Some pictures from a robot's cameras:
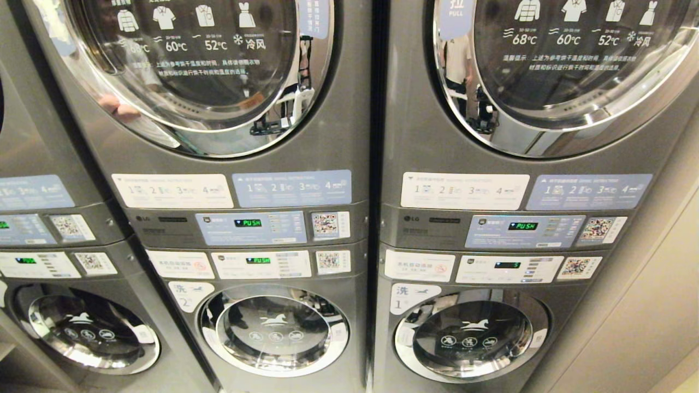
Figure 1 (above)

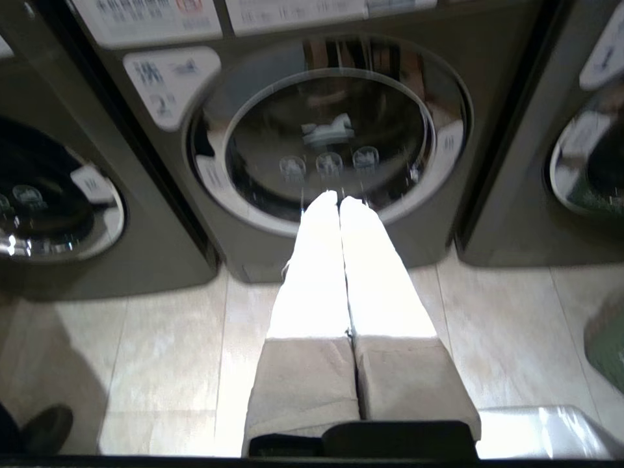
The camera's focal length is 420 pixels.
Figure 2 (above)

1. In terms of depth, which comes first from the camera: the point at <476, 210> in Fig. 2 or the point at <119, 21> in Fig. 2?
The nearer one is the point at <119, 21> in Fig. 2.
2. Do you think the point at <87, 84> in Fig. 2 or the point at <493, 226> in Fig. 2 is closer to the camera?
It's the point at <87, 84> in Fig. 2.
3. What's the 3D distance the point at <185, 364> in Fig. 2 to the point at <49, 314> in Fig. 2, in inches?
Best guess: 19.7 inches.
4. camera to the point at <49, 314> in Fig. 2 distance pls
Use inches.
Depth: 53.2 inches.
